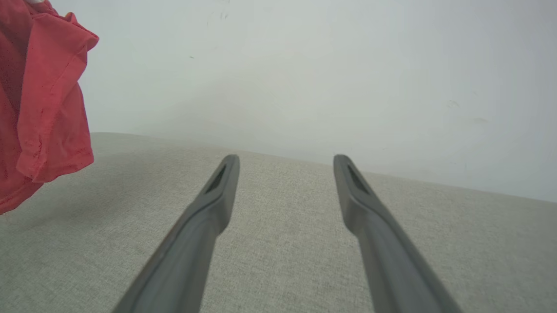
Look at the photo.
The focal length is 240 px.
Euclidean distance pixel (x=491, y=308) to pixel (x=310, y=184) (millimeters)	229
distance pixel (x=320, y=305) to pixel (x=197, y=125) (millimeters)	589
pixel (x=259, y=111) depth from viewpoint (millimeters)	590
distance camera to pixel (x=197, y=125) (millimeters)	678
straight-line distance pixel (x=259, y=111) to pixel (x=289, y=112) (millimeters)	76
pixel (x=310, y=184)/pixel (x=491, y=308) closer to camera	pixel (x=491, y=308)
